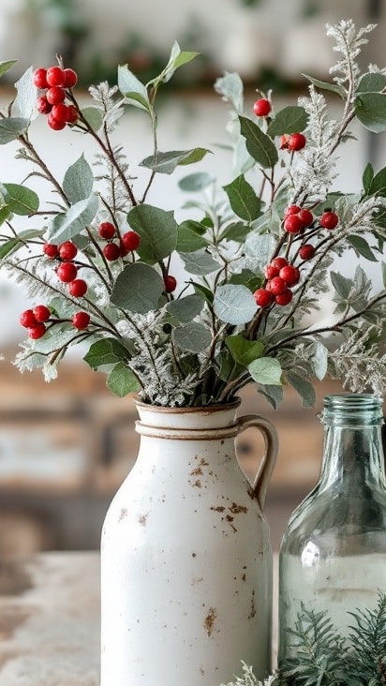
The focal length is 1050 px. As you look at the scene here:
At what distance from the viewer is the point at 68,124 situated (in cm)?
69

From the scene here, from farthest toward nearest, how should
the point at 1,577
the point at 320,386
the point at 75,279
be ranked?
1. the point at 320,386
2. the point at 1,577
3. the point at 75,279

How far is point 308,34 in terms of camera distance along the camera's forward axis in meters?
2.78

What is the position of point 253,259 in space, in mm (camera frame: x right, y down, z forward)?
(43, -59, 741)

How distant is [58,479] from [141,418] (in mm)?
1866

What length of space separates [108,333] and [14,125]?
0.17 m

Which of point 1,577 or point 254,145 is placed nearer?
point 254,145

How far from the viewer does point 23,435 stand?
2.61m

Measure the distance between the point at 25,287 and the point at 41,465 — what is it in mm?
1936

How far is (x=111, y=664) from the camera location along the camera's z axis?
0.79 meters

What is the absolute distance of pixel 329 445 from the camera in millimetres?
780

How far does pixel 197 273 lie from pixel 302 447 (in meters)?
1.91

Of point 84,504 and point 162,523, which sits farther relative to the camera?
point 84,504

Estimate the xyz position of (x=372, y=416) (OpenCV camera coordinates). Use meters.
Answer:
(0.13, 0.05, 0.76)

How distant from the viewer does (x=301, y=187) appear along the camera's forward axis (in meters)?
0.70

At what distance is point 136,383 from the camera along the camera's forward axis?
767 mm

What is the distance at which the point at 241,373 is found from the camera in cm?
76

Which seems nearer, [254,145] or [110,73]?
[254,145]

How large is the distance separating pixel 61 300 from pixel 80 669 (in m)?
0.43

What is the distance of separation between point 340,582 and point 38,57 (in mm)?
2315

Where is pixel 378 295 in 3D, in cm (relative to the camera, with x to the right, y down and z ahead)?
(13, -3, 76)

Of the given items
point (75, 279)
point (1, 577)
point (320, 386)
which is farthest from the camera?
point (320, 386)

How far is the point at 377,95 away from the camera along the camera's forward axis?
0.71m
